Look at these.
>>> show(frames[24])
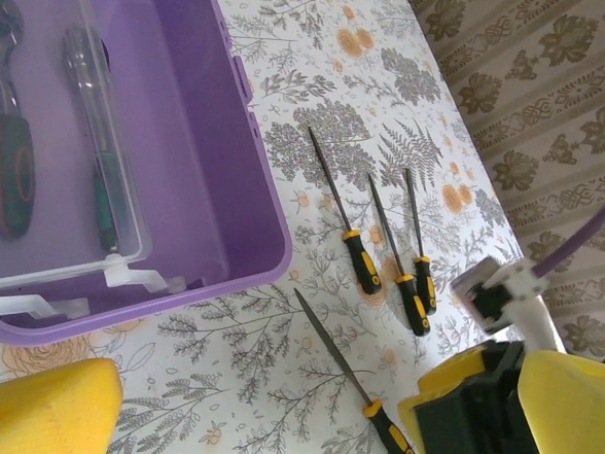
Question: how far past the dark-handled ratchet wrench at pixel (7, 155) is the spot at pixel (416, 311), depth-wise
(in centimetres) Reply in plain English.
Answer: Along the optical axis, the spot at pixel (416, 311) lies beyond the dark-handled ratchet wrench at pixel (7, 155) by 16.7 centimeters.

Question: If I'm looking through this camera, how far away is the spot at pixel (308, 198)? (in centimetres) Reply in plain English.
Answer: The spot at pixel (308, 198) lies at roughly 36.6 centimeters from the camera.

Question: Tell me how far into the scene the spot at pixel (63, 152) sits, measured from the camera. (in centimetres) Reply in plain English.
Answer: The camera sees the spot at pixel (63, 152) at a depth of 25.0 centimeters.

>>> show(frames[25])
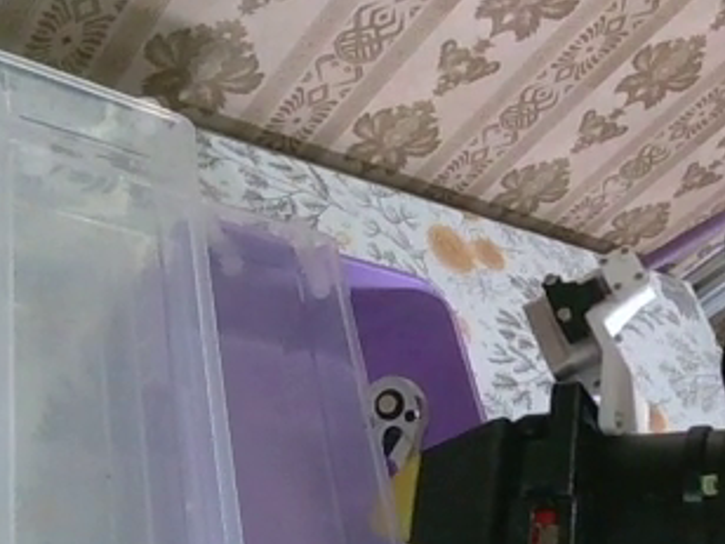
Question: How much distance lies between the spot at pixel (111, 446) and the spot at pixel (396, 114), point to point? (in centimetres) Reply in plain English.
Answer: The Euclidean distance from the spot at pixel (111, 446) to the spot at pixel (396, 114) measures 39.2 centimeters.

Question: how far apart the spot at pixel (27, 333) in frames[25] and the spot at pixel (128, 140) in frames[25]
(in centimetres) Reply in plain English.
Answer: The vector from the spot at pixel (27, 333) in frames[25] to the spot at pixel (128, 140) in frames[25] has a length of 8.1 centimeters.

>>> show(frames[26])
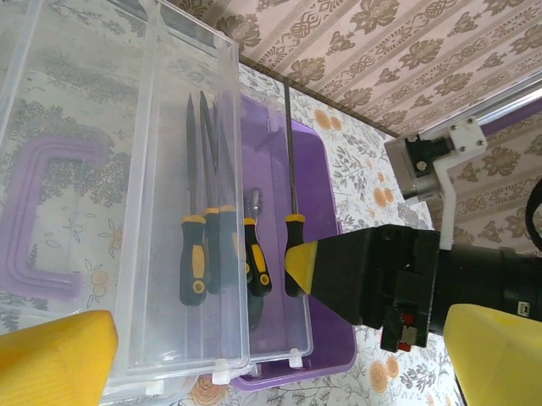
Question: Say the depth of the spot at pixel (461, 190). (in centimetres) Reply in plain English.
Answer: The camera depth at the spot at pixel (461, 190) is 76.1 centimeters.

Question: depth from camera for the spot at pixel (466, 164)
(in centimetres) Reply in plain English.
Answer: The spot at pixel (466, 164) appears at a camera distance of 75.8 centimeters.

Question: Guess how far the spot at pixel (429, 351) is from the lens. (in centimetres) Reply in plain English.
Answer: The distance between the lens and the spot at pixel (429, 351) is 54.7 centimeters.

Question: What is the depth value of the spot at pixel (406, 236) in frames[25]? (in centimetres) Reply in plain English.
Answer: The spot at pixel (406, 236) in frames[25] has a depth from the camera of 60.8 centimeters.

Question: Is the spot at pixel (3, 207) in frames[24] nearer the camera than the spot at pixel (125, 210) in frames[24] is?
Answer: no

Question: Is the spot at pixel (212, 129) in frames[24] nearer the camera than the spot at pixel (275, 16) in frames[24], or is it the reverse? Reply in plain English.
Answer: Of the spot at pixel (212, 129) in frames[24] and the spot at pixel (275, 16) in frames[24], the one in front from the camera's view is the spot at pixel (212, 129) in frames[24].

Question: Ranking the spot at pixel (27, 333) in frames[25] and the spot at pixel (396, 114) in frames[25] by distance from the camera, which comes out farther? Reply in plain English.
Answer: Comparing the spot at pixel (396, 114) in frames[25] and the spot at pixel (27, 333) in frames[25], the more distant object is the spot at pixel (396, 114) in frames[25].

